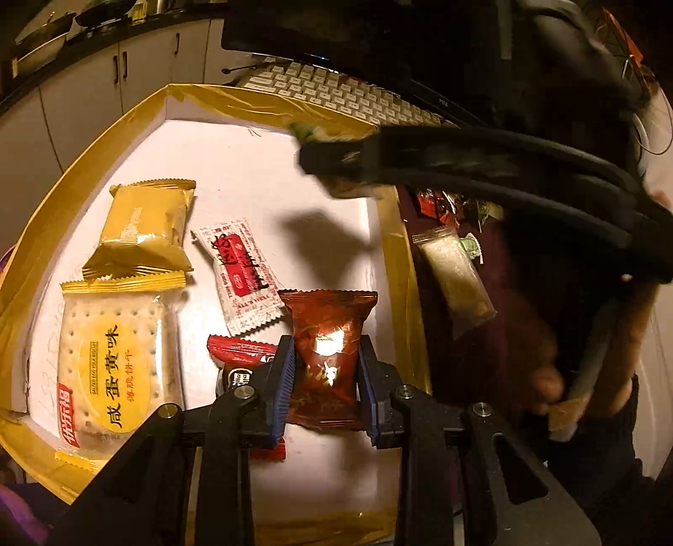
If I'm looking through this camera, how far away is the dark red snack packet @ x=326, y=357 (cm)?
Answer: 10.8
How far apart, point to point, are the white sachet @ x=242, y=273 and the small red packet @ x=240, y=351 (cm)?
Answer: 4.4
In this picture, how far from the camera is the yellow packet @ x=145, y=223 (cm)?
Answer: 11.6
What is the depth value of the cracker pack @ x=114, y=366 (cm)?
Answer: 8.3
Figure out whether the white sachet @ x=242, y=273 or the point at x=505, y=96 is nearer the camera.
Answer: white sachet @ x=242, y=273
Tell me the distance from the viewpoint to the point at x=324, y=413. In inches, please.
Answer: 4.1
